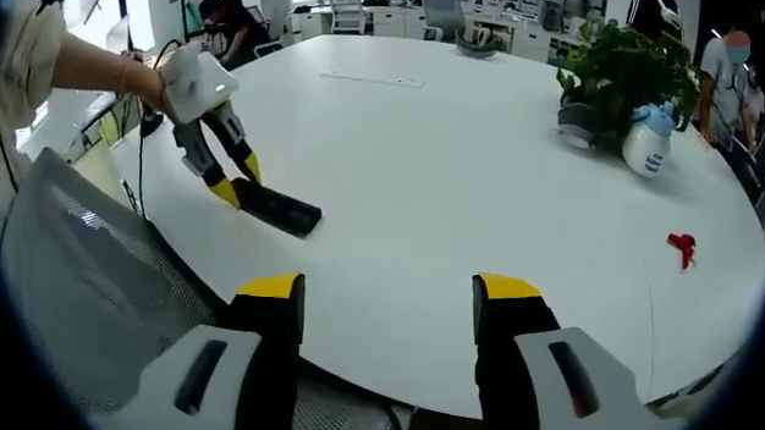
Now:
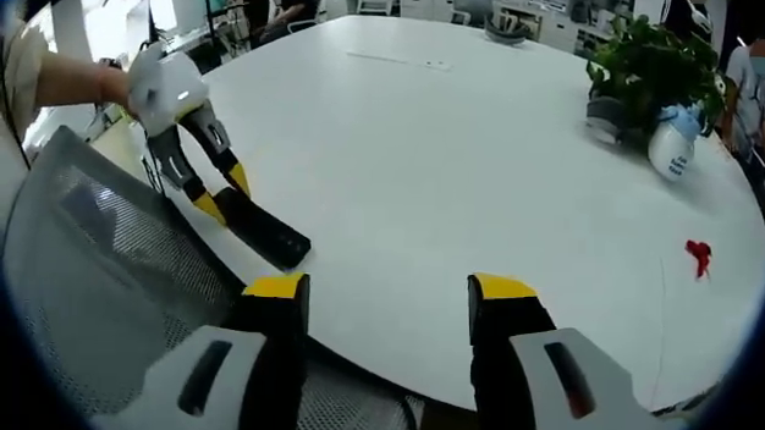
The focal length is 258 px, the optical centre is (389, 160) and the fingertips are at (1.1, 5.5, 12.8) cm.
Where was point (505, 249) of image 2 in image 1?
[489, 255]
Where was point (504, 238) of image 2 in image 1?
[486, 245]
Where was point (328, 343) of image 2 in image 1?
[315, 359]
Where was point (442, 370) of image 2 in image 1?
[434, 376]
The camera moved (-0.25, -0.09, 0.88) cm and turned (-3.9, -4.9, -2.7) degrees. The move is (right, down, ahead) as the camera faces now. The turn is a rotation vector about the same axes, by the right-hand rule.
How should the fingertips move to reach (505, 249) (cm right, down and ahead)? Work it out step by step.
In image 1: (489, 255)
Lens distortion: too large to triangulate
Depth ≈ 23.5 cm
Right of the camera ≈ 12.0 cm
Down from the camera ≈ 9.2 cm
Offset = (right, down, depth) − fingertips = (12.0, 9.2, 23.5) − (1.1, 5.5, 12.8) = (10.9, 3.7, 10.7) cm
Would closing now pinch that exact spot? no
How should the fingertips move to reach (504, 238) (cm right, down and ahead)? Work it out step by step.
In image 1: (486, 245)
Lens distortion: small
With the camera's turn undone = (486, 245) rotated by (3.9, 4.9, 2.7) degrees = (506, 234)
Shift in y = 234 − 238 = -4 px, too small to triangulate
Depth ≈ 24.5 cm
Right of the camera ≈ 12.2 cm
Down from the camera ≈ 8.3 cm
Offset = (right, down, depth) − fingertips = (12.2, 8.3, 24.5) − (1.1, 5.5, 12.8) = (11.1, 2.8, 11.7) cm
Would closing now pinch that exact spot? no
